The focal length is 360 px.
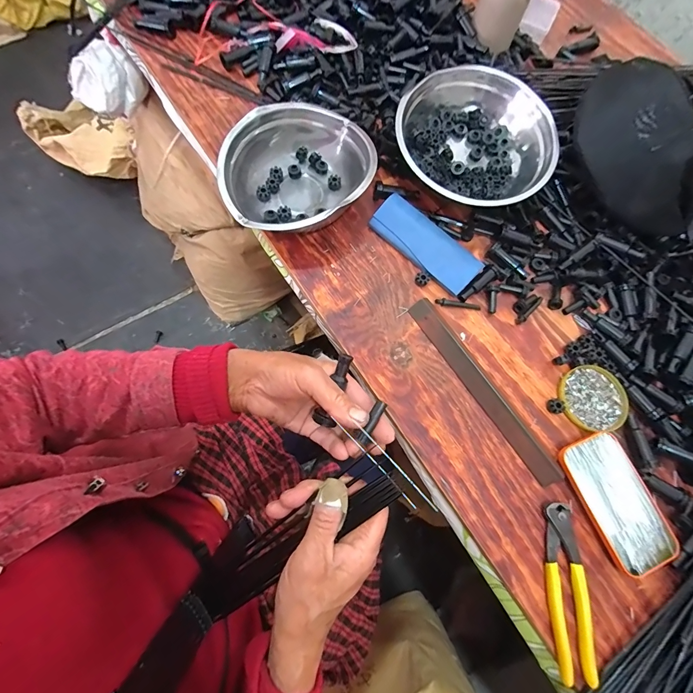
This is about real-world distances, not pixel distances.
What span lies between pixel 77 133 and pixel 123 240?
0.36m

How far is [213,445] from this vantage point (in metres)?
0.54

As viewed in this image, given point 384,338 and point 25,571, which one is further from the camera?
point 384,338

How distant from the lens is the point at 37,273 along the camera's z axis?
1.27 m

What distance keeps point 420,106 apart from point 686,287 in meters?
0.47

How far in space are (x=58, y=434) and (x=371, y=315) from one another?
348mm

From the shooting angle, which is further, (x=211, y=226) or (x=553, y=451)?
(x=211, y=226)

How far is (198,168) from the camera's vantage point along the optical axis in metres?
0.80

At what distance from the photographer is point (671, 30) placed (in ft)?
4.29

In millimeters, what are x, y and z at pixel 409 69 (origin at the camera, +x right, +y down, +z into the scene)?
(106, -464, 598)

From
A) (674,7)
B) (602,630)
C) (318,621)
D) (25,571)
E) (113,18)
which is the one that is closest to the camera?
(25,571)

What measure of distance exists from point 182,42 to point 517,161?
57.8 centimetres

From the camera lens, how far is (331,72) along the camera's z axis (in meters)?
0.58

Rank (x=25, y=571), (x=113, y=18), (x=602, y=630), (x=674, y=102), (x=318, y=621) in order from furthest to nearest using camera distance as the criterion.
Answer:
1. (x=113, y=18)
2. (x=674, y=102)
3. (x=602, y=630)
4. (x=318, y=621)
5. (x=25, y=571)

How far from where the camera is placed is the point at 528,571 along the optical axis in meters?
0.40

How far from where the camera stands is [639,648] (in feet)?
1.22

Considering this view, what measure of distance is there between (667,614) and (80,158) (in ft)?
5.95

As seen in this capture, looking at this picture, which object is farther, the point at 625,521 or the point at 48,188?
the point at 48,188

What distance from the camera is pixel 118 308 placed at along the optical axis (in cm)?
125.9

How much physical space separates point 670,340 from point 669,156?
23.8 centimetres

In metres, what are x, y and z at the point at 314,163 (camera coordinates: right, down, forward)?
(-0.048, -0.274, 0.535)

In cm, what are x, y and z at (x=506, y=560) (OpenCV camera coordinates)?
(17.6, 23.7, 39.4)

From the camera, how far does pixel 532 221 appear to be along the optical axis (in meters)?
0.54
